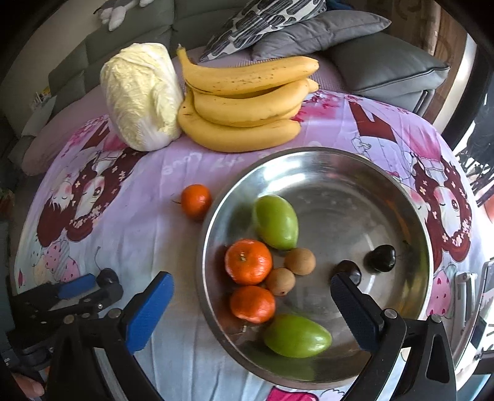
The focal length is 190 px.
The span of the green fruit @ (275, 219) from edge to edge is 3.8 centimeters.
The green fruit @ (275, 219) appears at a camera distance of 16.1 centimeters.
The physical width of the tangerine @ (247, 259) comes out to 4.0 centimeters.
